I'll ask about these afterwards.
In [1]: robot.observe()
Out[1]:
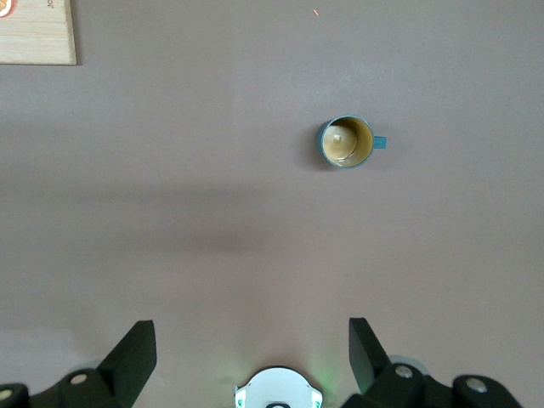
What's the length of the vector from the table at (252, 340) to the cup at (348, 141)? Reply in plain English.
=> The distance of the table at (252, 340) from the cup at (348, 141) is about 17.8 inches.
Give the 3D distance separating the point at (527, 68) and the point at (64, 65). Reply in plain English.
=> Measured in 3D, the distance from the point at (527, 68) to the point at (64, 65) is 31.8 inches.
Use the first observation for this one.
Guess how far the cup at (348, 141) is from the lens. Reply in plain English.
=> The cup at (348, 141) lies at roughly 23.5 inches from the camera.
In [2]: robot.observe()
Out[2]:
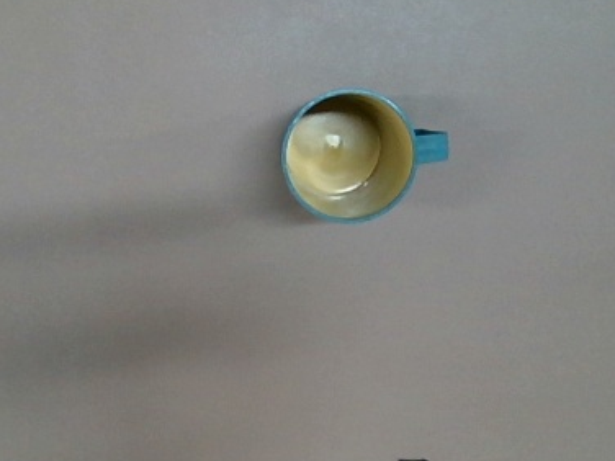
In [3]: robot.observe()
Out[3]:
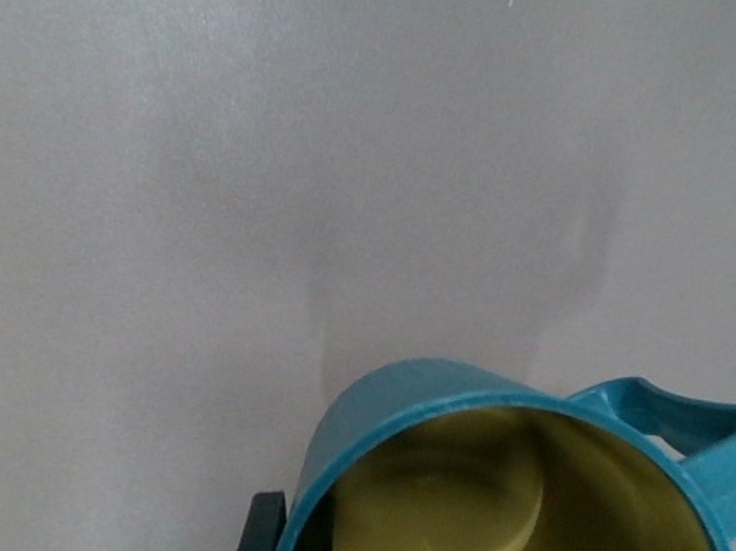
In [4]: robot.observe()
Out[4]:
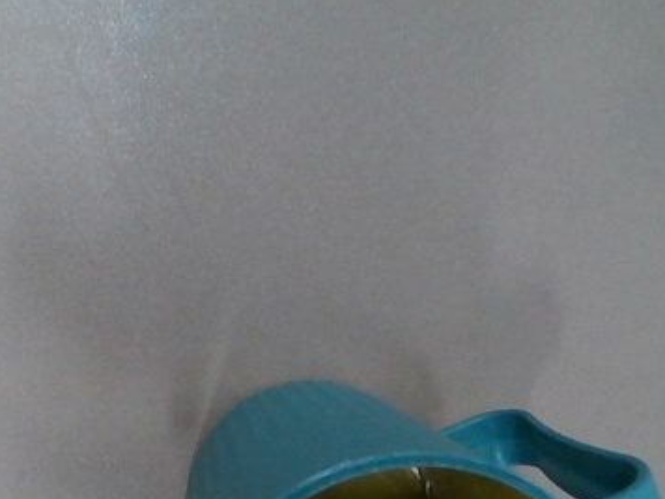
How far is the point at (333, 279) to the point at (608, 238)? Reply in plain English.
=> Straight-line distance, the point at (333, 279) to the point at (608, 238): 3.5 inches.
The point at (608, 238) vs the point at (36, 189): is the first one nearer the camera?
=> nope
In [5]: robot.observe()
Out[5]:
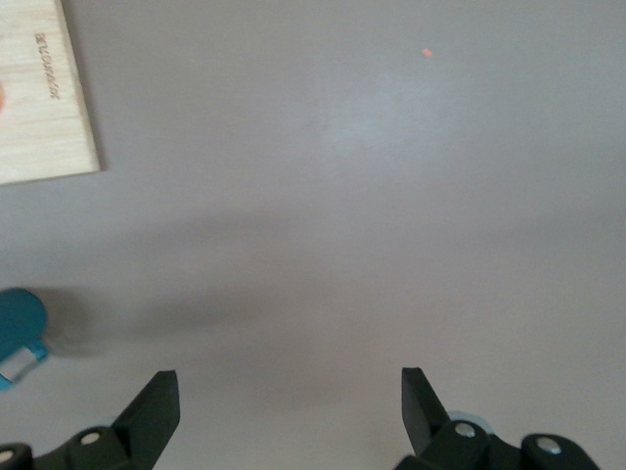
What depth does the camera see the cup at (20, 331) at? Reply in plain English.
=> The camera sees the cup at (20, 331) at a depth of 17.2 inches.
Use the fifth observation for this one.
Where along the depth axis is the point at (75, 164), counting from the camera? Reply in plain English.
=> The distance from the camera to the point at (75, 164) comes out to 17.3 inches.
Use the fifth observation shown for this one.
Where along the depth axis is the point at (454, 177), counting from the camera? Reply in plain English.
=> The range from the camera to the point at (454, 177) is 19.3 inches.
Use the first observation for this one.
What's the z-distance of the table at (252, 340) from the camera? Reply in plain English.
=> Relative to the camera, the table at (252, 340) sits at a depth of 27.4 inches.
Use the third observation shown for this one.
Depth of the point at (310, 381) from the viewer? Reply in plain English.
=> The picture puts the point at (310, 381) at a depth of 9.7 inches.
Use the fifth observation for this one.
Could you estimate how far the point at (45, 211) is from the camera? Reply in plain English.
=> The distance from the camera to the point at (45, 211) comes out to 18.2 inches.
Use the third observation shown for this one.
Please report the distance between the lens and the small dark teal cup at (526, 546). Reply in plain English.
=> Relative to the camera, the small dark teal cup at (526, 546) sits at a depth of 7.9 inches.
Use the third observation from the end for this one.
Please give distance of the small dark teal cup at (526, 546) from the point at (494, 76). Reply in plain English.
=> Between the small dark teal cup at (526, 546) and the point at (494, 76), the distance is 6.3 inches.
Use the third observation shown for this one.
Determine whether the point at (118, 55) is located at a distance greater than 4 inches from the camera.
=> yep
